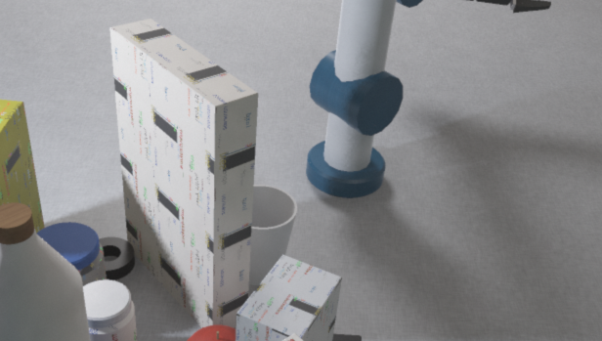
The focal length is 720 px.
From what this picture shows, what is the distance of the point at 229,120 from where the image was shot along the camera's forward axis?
0.691 m

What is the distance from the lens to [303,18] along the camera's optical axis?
166.3 centimetres

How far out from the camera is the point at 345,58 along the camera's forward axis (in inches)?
39.57

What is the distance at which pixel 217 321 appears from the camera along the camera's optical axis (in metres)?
0.841

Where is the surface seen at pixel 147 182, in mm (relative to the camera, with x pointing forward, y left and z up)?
(851, 182, -14)

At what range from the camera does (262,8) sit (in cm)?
169.0

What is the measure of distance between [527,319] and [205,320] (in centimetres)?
41.3

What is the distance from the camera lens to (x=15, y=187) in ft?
2.777

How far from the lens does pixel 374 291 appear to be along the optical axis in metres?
0.942

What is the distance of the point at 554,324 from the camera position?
0.917 meters

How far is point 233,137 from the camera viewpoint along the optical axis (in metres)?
0.705

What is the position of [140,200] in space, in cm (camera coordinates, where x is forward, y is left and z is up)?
(88.6, 19.8, -3.7)

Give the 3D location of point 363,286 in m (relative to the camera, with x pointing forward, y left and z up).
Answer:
(0.948, -0.083, -0.155)
